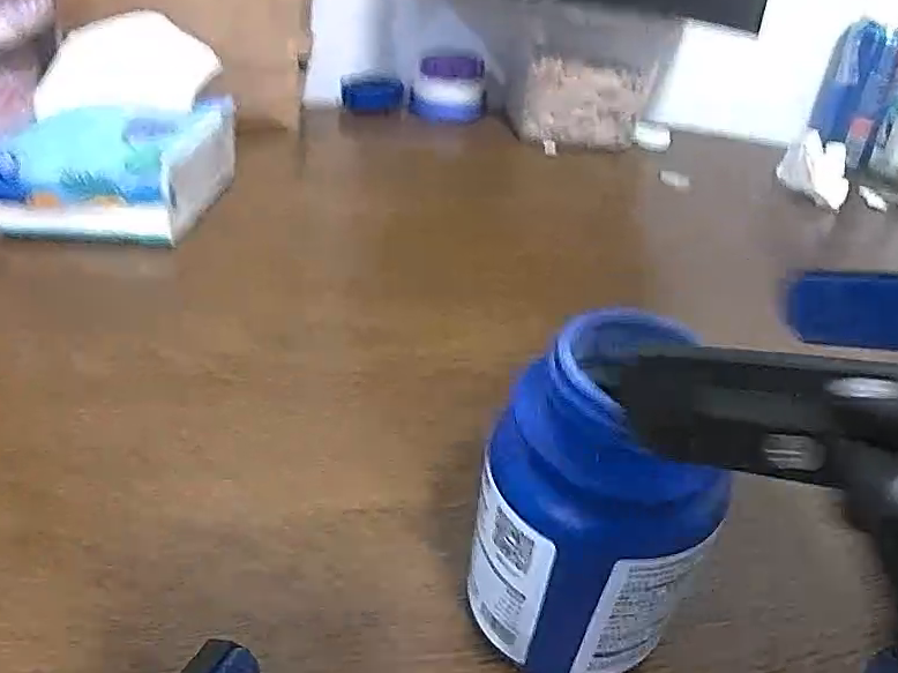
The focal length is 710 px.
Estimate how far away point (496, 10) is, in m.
0.52
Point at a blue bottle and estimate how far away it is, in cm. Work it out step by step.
Position in the image: (593, 531)
Endpoints: (489, 447), (707, 545)
Size in pixels = √((707 − 489)² + (545 − 447)²) = 239 px
True size ≈ 5.8 cm
Depth = focal length × true size ÷ size in pixels = 710 × 5.8 ÷ 239 = 17.2 cm
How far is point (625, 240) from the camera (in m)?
0.42
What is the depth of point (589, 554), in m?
0.16
